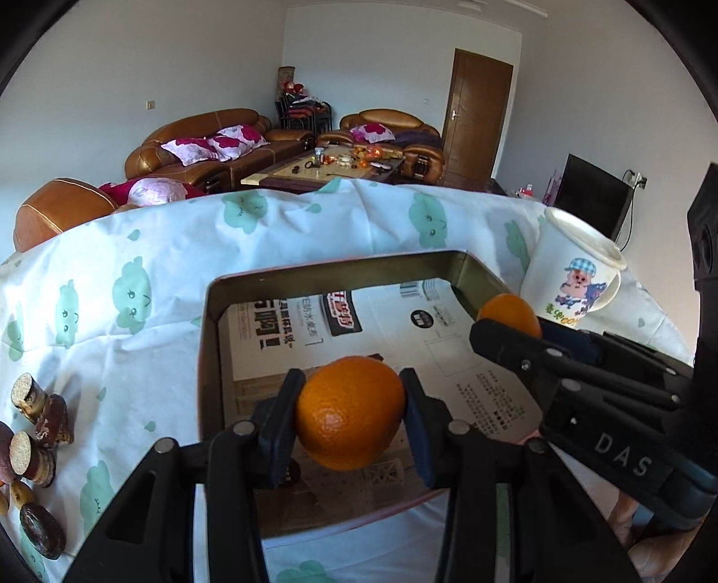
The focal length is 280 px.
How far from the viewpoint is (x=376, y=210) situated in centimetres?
24.4

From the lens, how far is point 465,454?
0.064m

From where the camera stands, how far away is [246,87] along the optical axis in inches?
100.44

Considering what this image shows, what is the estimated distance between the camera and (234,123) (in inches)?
94.29

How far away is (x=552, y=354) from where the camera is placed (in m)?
0.080

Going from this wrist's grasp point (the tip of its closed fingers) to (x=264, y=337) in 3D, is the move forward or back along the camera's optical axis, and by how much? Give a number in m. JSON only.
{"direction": "forward", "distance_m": 0.049}

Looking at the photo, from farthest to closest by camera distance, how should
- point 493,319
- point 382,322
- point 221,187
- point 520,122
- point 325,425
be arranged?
point 520,122 → point 221,187 → point 382,322 → point 493,319 → point 325,425

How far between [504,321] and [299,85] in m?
4.536

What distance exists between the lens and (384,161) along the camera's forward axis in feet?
6.167

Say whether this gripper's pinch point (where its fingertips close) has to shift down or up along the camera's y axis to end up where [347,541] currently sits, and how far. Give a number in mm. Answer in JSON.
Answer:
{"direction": "down", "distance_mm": 78}

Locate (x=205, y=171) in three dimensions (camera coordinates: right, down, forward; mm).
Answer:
(-1049, -971, 1600)

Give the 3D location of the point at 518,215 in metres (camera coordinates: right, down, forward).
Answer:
(0.216, -0.119, 0.293)

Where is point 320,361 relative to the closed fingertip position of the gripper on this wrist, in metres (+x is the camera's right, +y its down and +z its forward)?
(-0.020, 0.001, 0.045)

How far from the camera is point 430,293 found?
22.9 cm

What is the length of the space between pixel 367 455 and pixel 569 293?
0.718ft

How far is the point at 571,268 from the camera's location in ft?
0.567

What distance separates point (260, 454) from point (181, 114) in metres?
3.230

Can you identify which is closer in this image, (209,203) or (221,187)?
(209,203)

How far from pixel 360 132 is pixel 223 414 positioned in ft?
11.866

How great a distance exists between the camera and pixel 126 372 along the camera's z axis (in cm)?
14.5

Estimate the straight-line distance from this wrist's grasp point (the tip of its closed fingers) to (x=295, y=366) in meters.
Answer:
0.053

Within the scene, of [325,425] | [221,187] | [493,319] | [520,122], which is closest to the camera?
[325,425]

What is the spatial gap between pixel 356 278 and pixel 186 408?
14.8 centimetres

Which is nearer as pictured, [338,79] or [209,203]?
[209,203]

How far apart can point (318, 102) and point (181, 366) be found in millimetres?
4305

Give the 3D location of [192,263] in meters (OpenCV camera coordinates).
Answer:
(-0.130, -0.036, 0.197)

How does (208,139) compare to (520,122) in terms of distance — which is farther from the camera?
(520,122)
